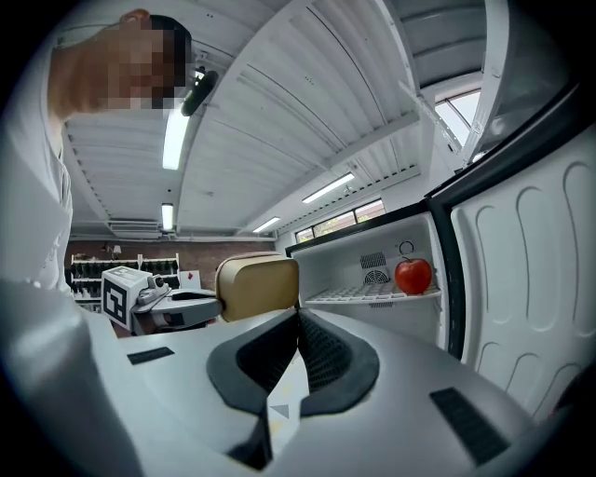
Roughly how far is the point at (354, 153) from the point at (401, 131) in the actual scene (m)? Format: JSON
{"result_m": 0.82}
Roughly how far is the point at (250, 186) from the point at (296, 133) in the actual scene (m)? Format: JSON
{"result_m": 1.42}
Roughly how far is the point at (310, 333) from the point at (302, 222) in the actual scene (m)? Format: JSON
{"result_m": 4.67}
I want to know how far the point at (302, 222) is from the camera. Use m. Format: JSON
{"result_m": 4.71}
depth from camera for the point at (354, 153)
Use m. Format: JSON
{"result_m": 1.98}
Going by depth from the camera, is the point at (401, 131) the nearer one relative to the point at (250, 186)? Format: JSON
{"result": true}
